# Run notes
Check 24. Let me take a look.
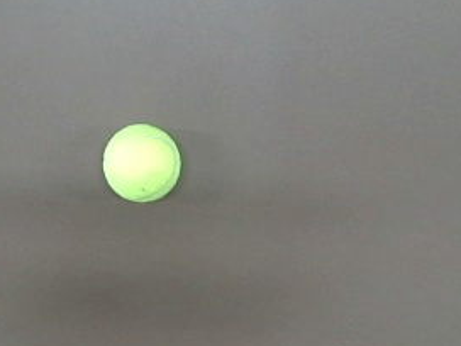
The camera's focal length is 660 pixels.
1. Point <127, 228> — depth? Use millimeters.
Approx. 599 millimetres
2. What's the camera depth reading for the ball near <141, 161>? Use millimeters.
Approx. 537 millimetres
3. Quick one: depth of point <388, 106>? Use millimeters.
Approx. 599 millimetres
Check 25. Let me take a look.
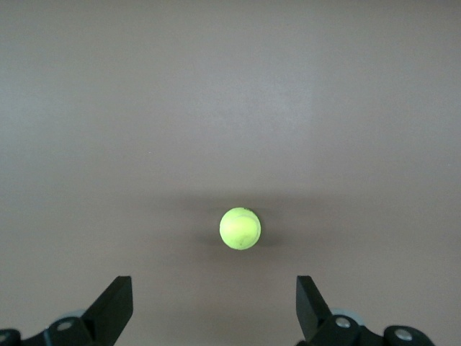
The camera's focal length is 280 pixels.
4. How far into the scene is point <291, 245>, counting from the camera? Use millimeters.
Approx. 475 millimetres
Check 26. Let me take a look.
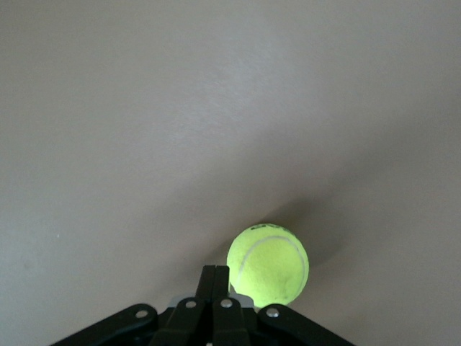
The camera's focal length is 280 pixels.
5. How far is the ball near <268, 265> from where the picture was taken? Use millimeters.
Approx. 205 millimetres
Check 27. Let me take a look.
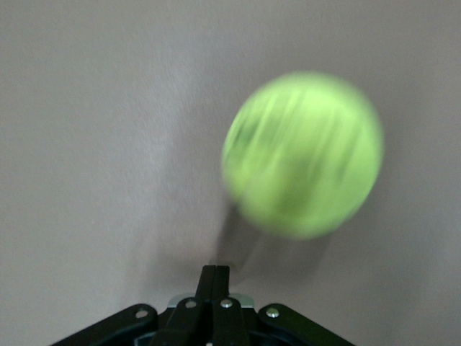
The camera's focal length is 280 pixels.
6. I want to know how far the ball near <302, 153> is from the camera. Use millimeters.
Approx. 147 millimetres
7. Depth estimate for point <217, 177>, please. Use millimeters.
Approx. 153 millimetres
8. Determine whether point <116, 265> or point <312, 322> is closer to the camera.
Point <312, 322>
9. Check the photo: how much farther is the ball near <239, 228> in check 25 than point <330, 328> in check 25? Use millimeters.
Approx. 325 millimetres
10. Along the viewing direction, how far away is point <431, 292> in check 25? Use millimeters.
Approx. 465 millimetres
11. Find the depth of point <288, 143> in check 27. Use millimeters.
Approx. 147 millimetres
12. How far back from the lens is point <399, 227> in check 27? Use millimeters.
Approx. 157 millimetres
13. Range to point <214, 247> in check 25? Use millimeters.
Approx. 486 millimetres
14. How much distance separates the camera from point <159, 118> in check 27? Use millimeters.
Approx. 150 millimetres
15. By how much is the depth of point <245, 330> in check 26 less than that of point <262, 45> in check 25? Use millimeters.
347 millimetres
